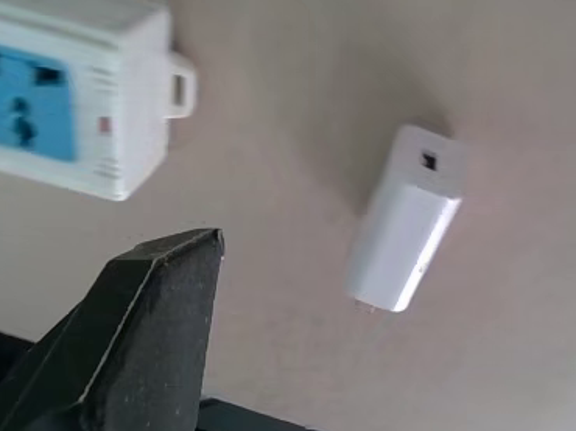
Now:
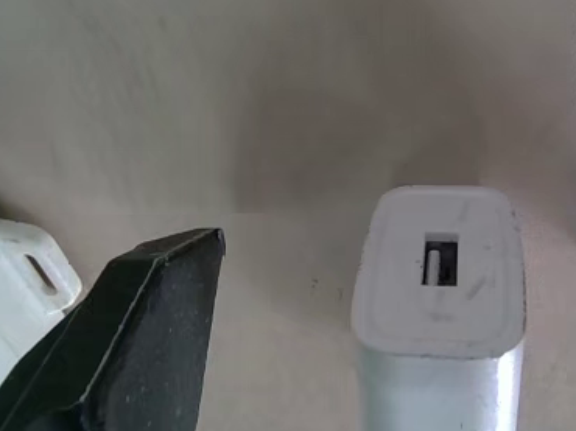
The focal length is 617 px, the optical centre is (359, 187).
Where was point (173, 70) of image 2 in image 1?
[300, 6]
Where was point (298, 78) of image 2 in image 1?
[362, 36]
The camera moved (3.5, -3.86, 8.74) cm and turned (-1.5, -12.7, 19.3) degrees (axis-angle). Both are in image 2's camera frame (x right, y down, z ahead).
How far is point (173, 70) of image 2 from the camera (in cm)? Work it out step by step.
Same point in image 1: (300, 6)
Lens distortion: small
Without the rotation = (300, 6) rotated by (1.5, 12.7, -19.3) degrees = (375, -3)
Disparity in x = 375 - 173 = 202 px
Pixels from centre = 375 - 359 = 16 px
Depth = (focal length × move right - pixels from centre × move ahead) / disparity = (617 × 3.5 - 16 × 8.74) / 202 = (2159.5 - 139.84) / 202 = 2019.66 / 202 = 10.0 cm
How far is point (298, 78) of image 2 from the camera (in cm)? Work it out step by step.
Same point in image 1: (362, 36)
Lens distortion: small
Without the rotation = (362, 36) rotated by (1.5, 12.7, -19.3) degrees = (444, 1)
Disparity in x = 444 - 298 = 146 px
Pixels from centre = 444 - 359 = 85 px
Depth = (focal length × move right - pixels from centre × move ahead) / disparity = (617 × 3.5 - 85 × 8.74) / 146 = (2159.5 - 742.9) / 146 = 1416.6 / 146 = 9.7 cm
